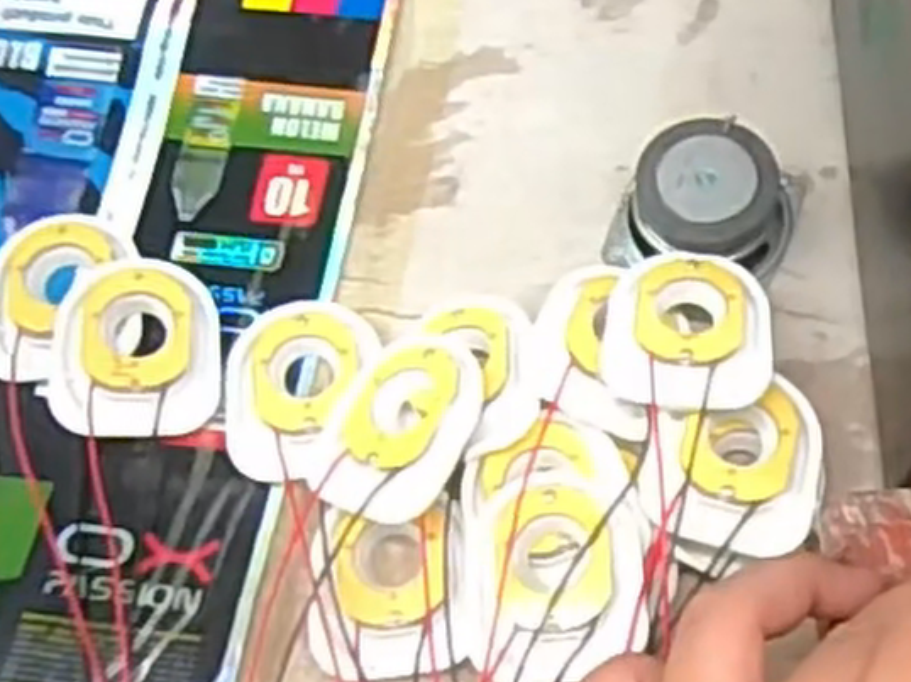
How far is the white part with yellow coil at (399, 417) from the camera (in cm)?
37.1
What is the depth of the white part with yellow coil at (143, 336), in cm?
39.2
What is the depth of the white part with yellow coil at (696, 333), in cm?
37.2
